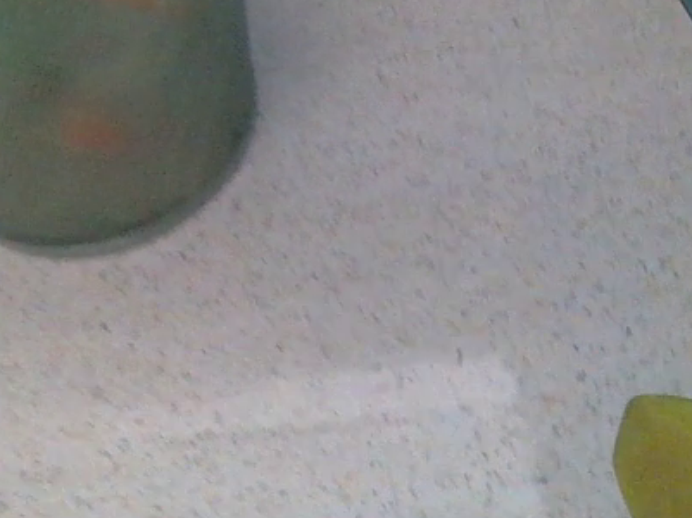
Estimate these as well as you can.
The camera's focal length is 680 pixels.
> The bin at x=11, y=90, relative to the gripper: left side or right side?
Left
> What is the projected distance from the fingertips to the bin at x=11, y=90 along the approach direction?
~18.2 centimeters
